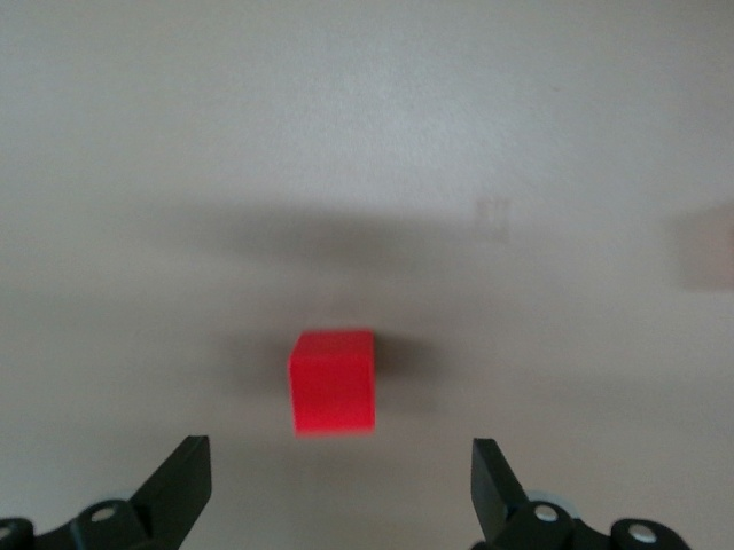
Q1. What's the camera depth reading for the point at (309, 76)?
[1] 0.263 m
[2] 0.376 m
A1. [1]

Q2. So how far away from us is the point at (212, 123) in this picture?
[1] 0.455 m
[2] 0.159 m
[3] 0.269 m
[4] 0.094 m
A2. [3]

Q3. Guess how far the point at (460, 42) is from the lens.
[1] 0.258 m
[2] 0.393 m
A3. [1]

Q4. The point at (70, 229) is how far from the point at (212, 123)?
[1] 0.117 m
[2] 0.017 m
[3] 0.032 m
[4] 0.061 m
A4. [1]

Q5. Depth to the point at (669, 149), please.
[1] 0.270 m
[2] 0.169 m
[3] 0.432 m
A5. [1]

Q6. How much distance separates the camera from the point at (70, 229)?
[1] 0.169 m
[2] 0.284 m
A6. [2]

